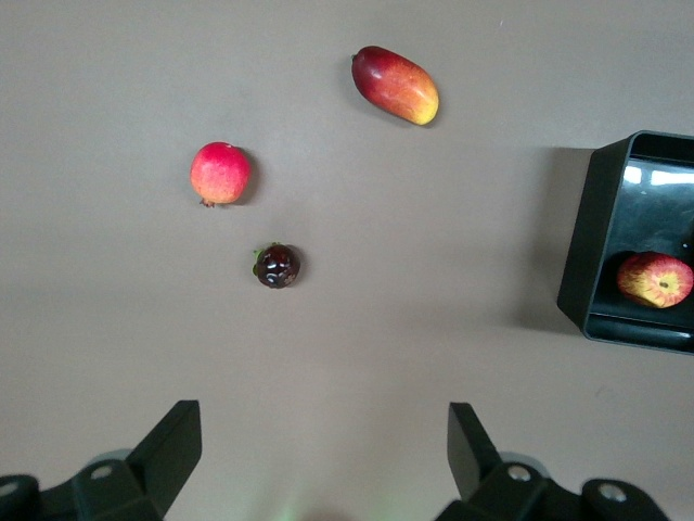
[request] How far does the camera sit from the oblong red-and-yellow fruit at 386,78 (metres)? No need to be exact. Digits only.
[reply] 0.50
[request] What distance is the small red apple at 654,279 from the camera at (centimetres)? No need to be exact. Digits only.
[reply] 51
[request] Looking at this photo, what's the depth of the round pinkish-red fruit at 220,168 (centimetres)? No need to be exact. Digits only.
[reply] 52
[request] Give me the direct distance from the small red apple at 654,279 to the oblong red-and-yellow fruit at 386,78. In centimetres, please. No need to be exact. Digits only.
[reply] 41
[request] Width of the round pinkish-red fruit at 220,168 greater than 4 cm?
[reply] Yes
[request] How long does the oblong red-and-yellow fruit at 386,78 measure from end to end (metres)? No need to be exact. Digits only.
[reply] 0.12
